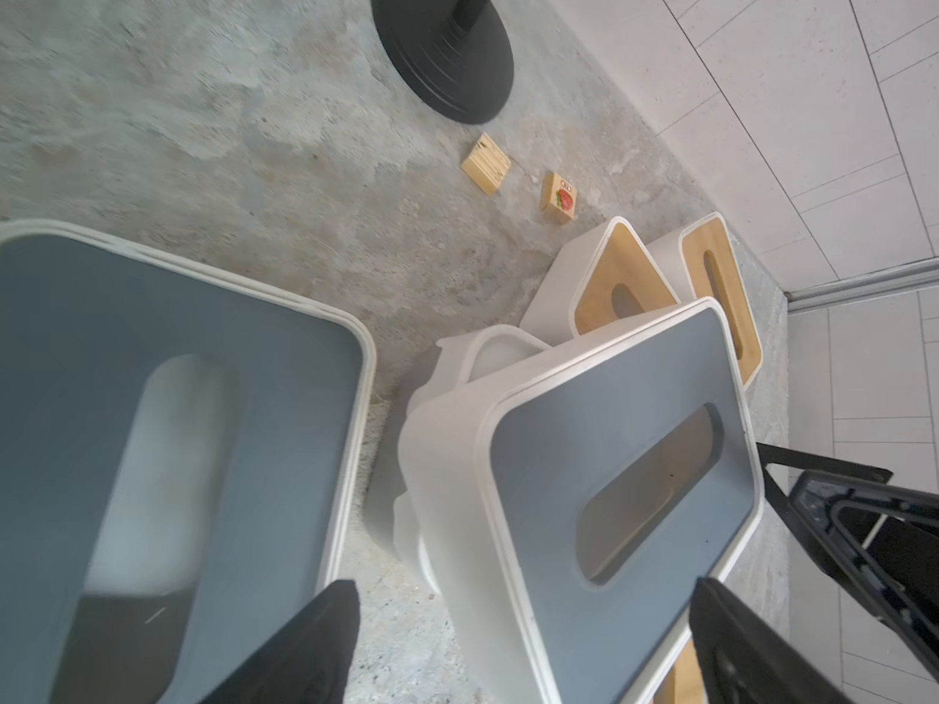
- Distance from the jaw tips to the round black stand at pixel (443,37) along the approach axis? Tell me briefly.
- About 29.3 cm along the axis.
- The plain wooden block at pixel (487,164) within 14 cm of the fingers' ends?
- No.
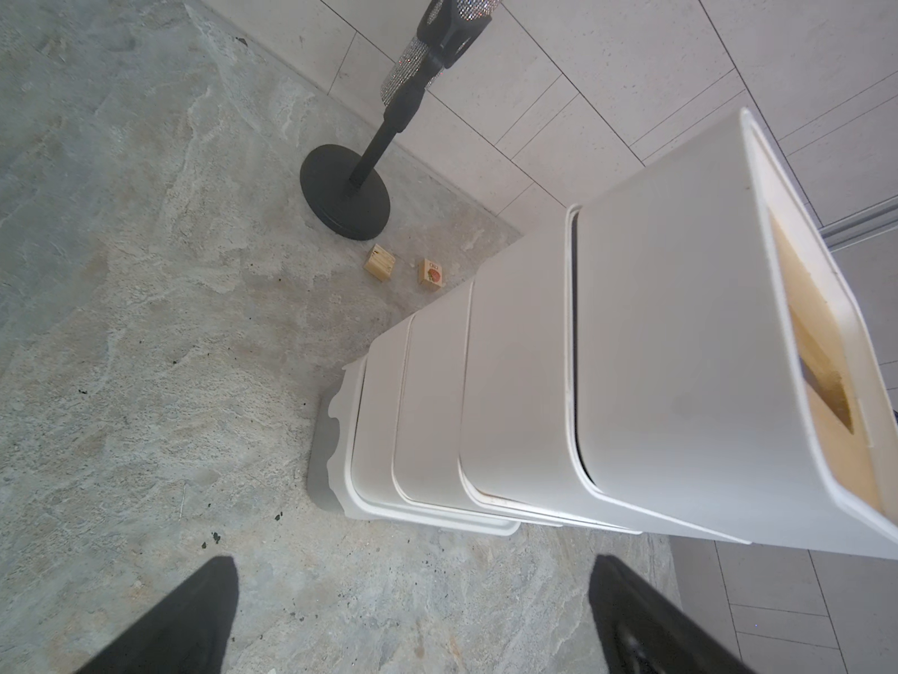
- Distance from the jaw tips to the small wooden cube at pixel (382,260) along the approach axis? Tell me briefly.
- About 37.3 cm along the axis.
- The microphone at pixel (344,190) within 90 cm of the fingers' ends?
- Yes.
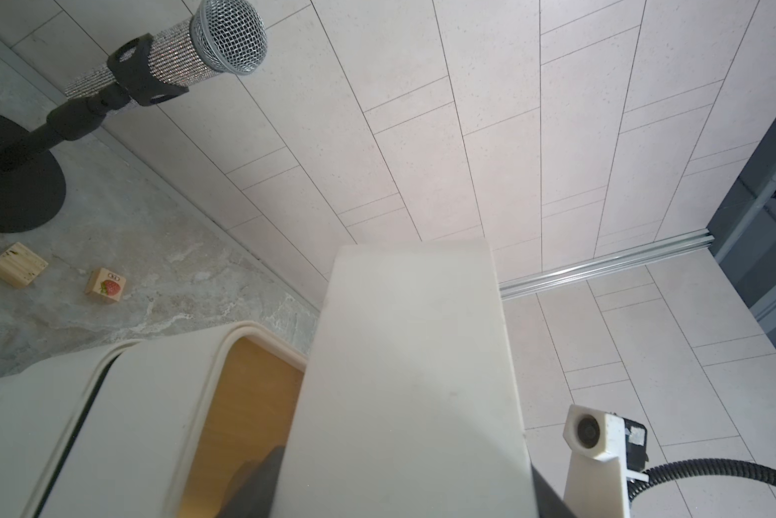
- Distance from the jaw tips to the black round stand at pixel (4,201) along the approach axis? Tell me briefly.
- About 24.8 cm along the axis.
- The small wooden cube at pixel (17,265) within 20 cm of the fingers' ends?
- No.
